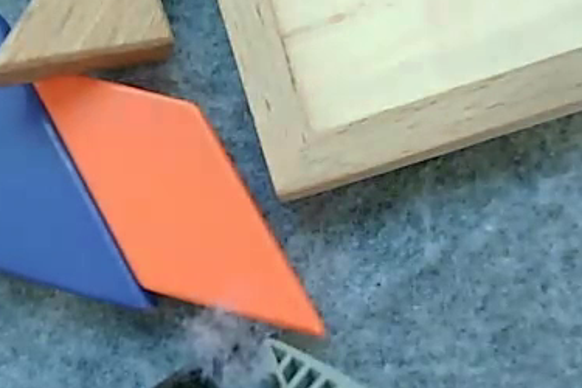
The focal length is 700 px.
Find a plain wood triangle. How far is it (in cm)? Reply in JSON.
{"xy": [93, 16], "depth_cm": 12.6}
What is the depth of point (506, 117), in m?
0.122
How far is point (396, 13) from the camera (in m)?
0.132
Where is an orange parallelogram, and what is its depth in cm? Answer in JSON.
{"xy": [166, 187], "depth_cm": 12.7}
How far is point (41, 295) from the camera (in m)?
0.138
